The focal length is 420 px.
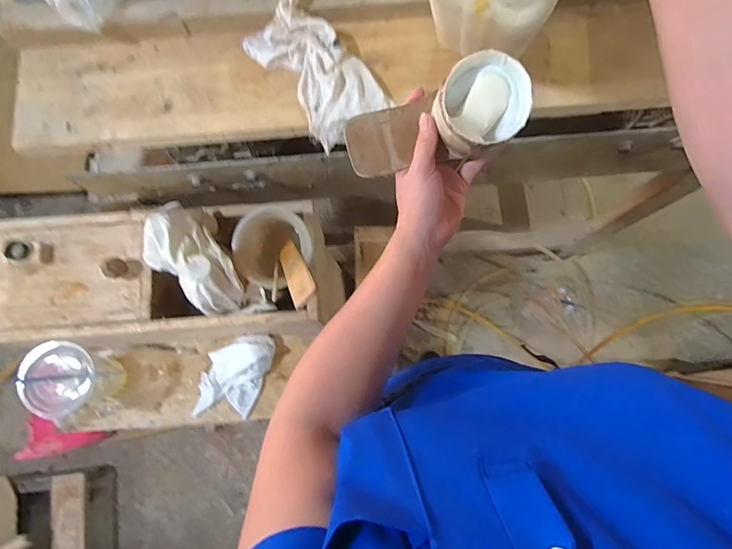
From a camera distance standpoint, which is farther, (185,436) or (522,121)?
(185,436)

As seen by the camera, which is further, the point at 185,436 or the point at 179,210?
the point at 185,436

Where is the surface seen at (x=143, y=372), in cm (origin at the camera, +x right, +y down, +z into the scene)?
(-41.3, 18.3, 78.9)

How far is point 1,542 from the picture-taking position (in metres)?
1.11

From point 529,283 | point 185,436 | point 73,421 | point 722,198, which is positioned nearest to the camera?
point 722,198

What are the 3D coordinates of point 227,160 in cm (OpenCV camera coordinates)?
(-19.6, -16.1, 59.9)

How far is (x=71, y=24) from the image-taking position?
513 mm

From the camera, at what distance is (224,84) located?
54.0 centimetres

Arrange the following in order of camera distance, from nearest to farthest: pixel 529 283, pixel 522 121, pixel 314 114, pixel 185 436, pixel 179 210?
pixel 522 121 < pixel 314 114 < pixel 179 210 < pixel 185 436 < pixel 529 283

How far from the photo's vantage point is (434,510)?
21.0 cm

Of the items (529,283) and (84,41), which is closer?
(84,41)

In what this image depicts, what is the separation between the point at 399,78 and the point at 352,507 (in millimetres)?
497

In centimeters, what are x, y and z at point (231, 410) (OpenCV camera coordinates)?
(-24.8, 25.0, 78.3)

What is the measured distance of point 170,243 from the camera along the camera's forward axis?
56.8 cm

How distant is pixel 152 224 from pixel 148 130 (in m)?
0.12

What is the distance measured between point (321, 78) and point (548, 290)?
3.648 feet

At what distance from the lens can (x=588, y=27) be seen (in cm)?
54.4

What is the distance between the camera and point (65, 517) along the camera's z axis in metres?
1.10

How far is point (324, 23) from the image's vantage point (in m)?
0.52

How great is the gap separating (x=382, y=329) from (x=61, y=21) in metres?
0.56

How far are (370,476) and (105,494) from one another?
1.30m

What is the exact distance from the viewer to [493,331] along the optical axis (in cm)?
134.1

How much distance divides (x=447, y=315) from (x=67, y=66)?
110.3cm
